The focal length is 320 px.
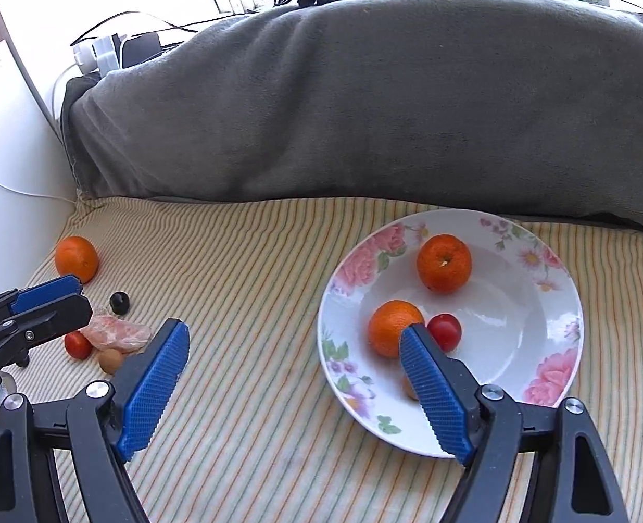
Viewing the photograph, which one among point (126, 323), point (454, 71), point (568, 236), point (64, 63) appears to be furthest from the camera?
point (64, 63)

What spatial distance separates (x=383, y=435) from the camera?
5.82 inches

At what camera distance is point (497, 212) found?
253mm

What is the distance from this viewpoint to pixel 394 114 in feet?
0.745

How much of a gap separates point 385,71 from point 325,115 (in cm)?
6.5

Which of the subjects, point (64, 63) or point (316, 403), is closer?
point (316, 403)

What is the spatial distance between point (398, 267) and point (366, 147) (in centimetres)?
10.6

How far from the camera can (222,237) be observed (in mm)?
325

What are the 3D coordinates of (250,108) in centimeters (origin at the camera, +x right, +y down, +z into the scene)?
(-5.9, -13.0, 24.6)

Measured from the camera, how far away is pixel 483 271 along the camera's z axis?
0.220 m

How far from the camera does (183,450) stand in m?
0.185

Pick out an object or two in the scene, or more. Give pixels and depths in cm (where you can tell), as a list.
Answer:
- small brown fruit (409, 388)
- floral white plate (513, 308): 19.7 cm
- red fruit (77, 345): 25.1 cm

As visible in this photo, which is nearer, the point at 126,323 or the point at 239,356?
the point at 239,356

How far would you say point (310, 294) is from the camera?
0.843 ft

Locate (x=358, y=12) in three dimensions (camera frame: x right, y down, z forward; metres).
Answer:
(0.031, -0.171, 0.173)

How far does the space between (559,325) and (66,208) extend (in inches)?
27.15

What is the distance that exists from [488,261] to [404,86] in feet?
0.470

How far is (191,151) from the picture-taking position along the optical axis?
309 mm
